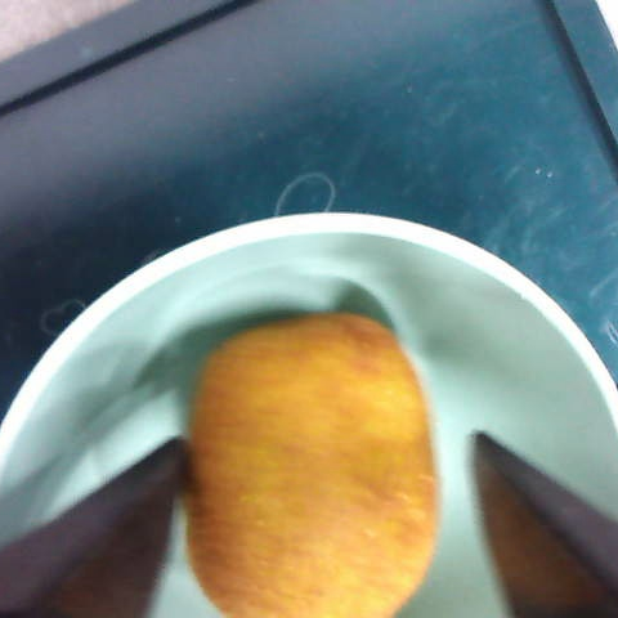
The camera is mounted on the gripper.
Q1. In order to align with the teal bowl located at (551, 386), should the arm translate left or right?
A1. right

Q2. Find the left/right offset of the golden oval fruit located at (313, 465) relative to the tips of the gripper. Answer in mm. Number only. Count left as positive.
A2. 4

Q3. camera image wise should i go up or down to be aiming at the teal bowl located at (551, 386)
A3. up

